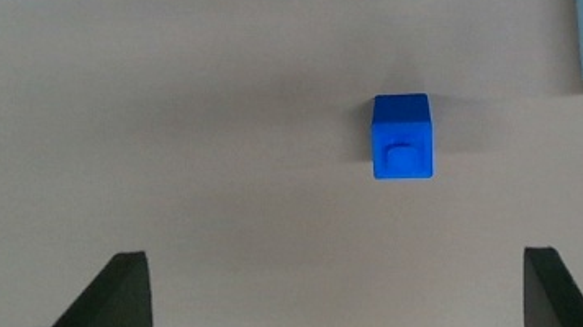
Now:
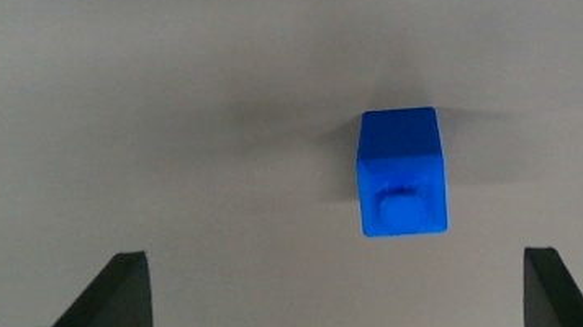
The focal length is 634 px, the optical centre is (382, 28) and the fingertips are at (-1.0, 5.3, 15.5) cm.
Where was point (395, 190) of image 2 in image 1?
[398, 144]
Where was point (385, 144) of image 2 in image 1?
[391, 112]
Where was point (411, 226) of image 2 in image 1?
[409, 171]
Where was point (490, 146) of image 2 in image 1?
[467, 124]
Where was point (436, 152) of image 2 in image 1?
[427, 120]
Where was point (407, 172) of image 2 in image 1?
[407, 133]
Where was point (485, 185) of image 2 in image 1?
[463, 154]
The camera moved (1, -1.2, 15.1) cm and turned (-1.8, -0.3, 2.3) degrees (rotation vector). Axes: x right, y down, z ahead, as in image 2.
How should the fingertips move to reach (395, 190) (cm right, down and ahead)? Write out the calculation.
In image 1: (398, 144)
Lens distortion: small
Without the rotation = (398, 144) rotated by (1.8, 0.3, -2.3) degrees = (405, 123)
Parallax in y = 123 - 190 = -67 px
Pixels from centre = 123 - 28 = 95 px
Depth = (focal length × move down - pixels from centre × move ahead) / parallax = (634 × (-1.2) - 95 × 15.1) / (-67) = (-760.8 - 1434.5) / (-67) = -2195.3 / (-67) = 32.8 cm
Right of the camera = (x - centre x) × depth / focal length = (395 - 382) × 32.8 / 634 = 0.7 cm
Down from the camera = (y - centre y) × depth / focal length = (190 - 28) × 32.8 / 634 = 8.4 cm
From the fingertips = (right, down, depth) - fingertips = (0.7, 8.4, 32.8) - (-1.0, 5.3, 15.5) = (1.7, 3.1, 17.3) cm
If I closed now, would that point be between the fingertips? no
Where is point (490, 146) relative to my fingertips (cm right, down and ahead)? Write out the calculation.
In image 1: (467, 124)
Lens distortion: small
Without the rotation = (467, 124) rotated by (1.8, 0.3, -2.3) degrees = (473, 100)
Parallax in y = 100 - 146 = -46 px
Pixels from centre = 100 - 28 = 72 px
Depth = (focal length × move down - pixels from centre × move ahead) / parallax = (634 × (-1.2) - 72 × 15.1) / (-46) = (-760.8 - 1087.2) / (-46) = -1848 / (-46) = 40.2 cm
Right of the camera = (x - centre x) × depth / focal length = (490 - 382) × 40.2 / 634 = 6.8 cm
Down from the camera = (y - centre y) × depth / focal length = (146 - 28) × 40.2 / 634 = 7.5 cm
From the fingertips = (right, down, depth) - fingertips = (6.8, 7.5, 40.2) - (-1.0, 5.3, 15.5) = (7.8, 2.2, 24.7) cm
If I closed now, would that point be between the fingertips? no
